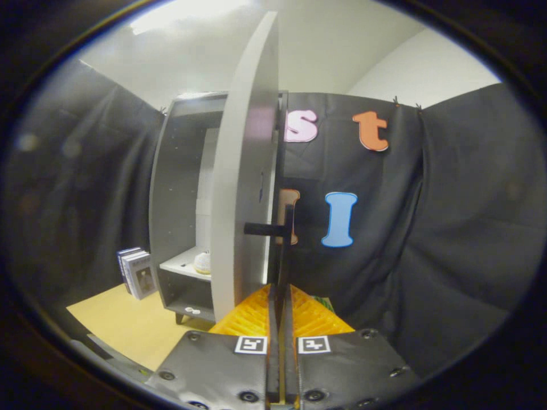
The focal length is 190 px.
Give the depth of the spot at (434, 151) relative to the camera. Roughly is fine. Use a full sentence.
From the lens, the spot at (434, 151) is about 0.57 m away.
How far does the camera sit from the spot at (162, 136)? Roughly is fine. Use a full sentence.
Looking through the camera, the spot at (162, 136) is about 0.44 m away.
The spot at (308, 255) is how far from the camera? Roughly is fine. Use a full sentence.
The range from the camera to the spot at (308, 255) is 0.83 m.
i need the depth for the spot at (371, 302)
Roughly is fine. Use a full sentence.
The estimated depth of the spot at (371, 302) from the camera is 0.75 m.
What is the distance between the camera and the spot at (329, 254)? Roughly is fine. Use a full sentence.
The distance between the lens and the spot at (329, 254) is 0.80 m.
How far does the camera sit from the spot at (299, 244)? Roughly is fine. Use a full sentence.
The spot at (299, 244) sits 0.84 m from the camera.
